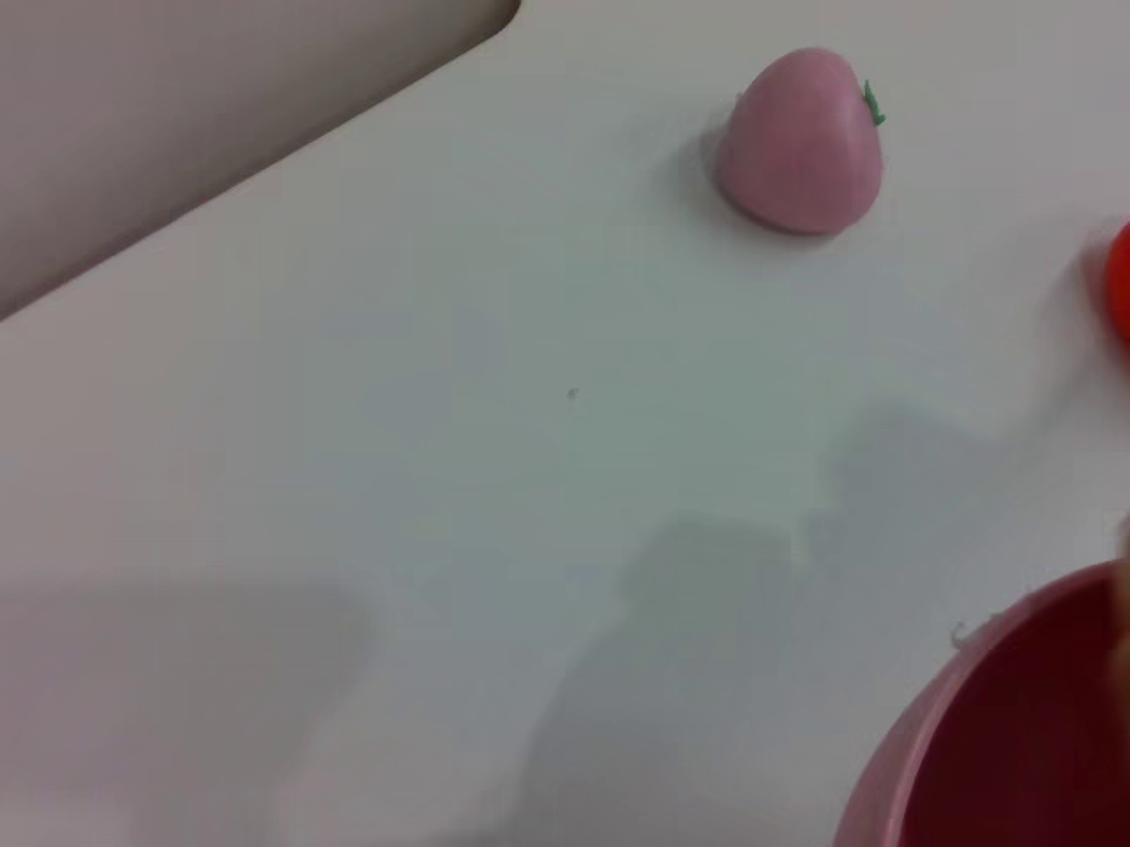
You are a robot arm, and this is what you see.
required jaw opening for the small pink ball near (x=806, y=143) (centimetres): 6
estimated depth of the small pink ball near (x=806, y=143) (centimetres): 38
